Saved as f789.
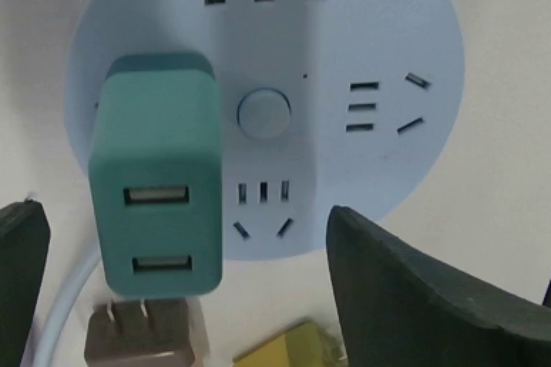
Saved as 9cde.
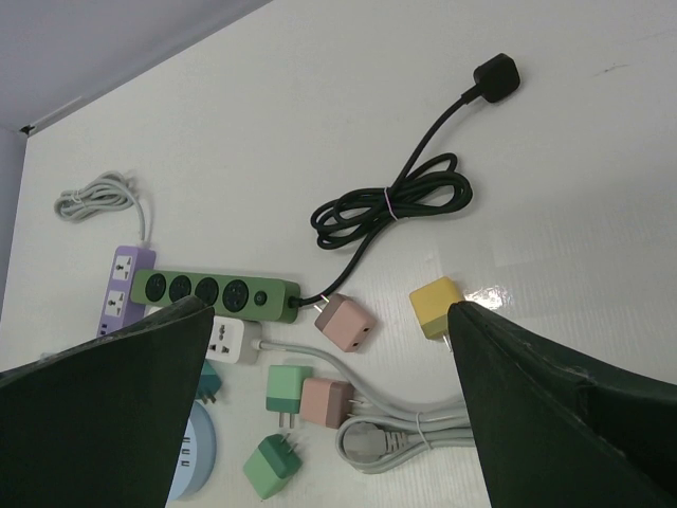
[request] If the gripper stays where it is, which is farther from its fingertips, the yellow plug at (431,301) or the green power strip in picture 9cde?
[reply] green power strip
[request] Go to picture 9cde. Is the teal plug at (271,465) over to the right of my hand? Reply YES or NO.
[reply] NO
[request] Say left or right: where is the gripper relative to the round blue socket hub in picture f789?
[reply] left
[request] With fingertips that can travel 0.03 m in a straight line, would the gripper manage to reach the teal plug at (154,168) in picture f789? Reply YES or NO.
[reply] NO
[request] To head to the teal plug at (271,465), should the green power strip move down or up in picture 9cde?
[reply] down
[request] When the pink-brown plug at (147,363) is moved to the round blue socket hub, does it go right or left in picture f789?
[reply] right
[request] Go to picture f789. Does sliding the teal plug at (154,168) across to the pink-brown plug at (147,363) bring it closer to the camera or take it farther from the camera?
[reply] farther
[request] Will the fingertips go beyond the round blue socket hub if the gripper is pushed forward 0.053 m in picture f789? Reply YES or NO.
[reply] YES
